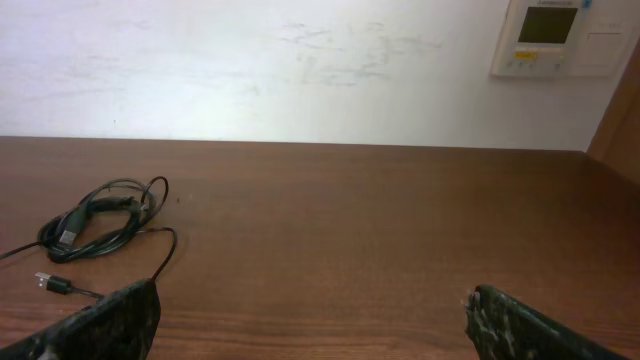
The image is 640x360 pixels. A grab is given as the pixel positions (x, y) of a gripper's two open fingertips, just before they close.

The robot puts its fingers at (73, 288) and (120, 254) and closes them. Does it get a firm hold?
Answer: No

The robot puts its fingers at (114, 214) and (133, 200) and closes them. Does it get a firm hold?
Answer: Yes

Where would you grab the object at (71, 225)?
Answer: [[32, 225], [106, 225]]

